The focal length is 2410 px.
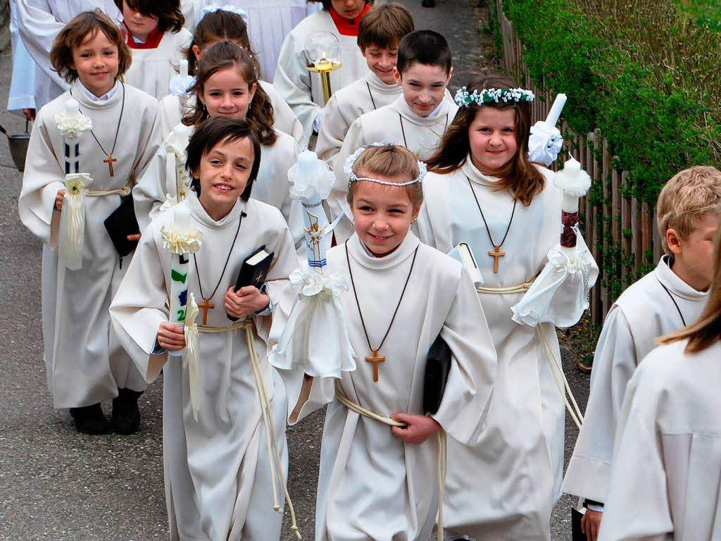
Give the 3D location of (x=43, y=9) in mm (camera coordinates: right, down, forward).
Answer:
(-2211, -1818, 16781)

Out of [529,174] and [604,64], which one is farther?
[604,64]

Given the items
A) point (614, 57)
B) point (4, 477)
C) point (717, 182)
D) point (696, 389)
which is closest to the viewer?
point (696, 389)

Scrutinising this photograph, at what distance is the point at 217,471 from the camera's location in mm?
9422

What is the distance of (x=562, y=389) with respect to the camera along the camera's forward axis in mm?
9633

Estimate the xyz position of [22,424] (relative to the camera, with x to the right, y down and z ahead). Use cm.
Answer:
(-173, 79, 1235)

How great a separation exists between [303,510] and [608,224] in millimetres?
3962

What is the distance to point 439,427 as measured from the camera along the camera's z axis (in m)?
8.45

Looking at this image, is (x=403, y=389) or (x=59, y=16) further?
(x=59, y=16)

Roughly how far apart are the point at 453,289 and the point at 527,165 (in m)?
1.41

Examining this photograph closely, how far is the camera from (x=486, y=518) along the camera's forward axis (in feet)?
30.6

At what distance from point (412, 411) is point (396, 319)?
13.3 inches

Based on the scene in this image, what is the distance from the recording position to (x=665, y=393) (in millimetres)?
5246

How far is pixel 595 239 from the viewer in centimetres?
1447

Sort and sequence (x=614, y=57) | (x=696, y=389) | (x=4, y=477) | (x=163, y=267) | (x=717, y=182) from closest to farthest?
(x=696, y=389)
(x=717, y=182)
(x=163, y=267)
(x=4, y=477)
(x=614, y=57)

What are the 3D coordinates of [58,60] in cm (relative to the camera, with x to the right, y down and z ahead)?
(-146, -101, 1162)

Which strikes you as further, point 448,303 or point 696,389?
point 448,303

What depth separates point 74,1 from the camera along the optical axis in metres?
16.7

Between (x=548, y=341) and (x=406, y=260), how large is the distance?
1408 millimetres

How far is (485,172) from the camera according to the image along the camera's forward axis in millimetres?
9781

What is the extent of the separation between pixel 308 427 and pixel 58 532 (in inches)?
93.9

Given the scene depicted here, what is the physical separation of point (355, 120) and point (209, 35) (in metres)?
0.92

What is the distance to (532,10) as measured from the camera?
19.4m
